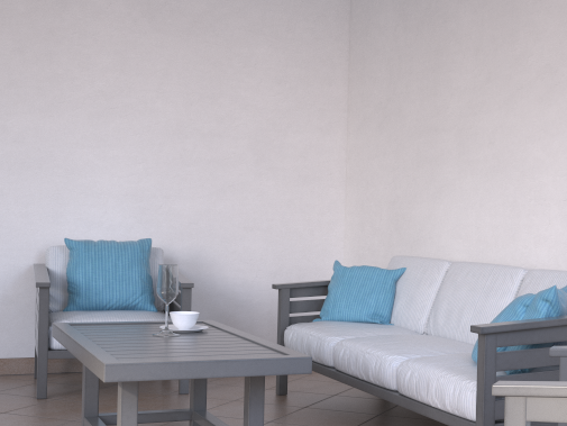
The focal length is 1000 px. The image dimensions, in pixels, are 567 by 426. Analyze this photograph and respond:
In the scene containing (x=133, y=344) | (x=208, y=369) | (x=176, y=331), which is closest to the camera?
(x=208, y=369)

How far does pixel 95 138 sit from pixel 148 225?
606 mm

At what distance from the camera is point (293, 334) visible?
5165mm

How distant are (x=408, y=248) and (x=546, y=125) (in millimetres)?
1481

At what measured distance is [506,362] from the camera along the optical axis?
3432mm

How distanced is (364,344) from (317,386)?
4.32ft

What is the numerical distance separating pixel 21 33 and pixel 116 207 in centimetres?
114

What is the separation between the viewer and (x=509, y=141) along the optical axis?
187 inches

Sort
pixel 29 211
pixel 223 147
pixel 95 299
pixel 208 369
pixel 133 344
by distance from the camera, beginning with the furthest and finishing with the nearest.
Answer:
1. pixel 223 147
2. pixel 29 211
3. pixel 95 299
4. pixel 133 344
5. pixel 208 369

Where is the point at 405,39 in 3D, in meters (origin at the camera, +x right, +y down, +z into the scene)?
(0.72, -1.02, 5.84)

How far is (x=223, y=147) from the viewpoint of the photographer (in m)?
6.34

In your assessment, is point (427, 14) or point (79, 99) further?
point (79, 99)

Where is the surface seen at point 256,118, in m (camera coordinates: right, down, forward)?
(-0.17, -0.60, 6.41)

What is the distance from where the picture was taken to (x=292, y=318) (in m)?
5.41

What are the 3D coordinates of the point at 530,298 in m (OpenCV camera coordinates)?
(0.92, 0.32, 3.64)

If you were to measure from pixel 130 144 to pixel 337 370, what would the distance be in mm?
2208

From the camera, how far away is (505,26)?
15.8 feet

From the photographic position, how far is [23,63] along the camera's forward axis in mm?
5932

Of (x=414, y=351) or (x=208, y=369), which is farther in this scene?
(x=414, y=351)

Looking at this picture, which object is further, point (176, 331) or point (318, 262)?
point (318, 262)

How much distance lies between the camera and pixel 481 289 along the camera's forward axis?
450 cm

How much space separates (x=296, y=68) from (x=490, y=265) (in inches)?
96.2

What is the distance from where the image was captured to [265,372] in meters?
3.39
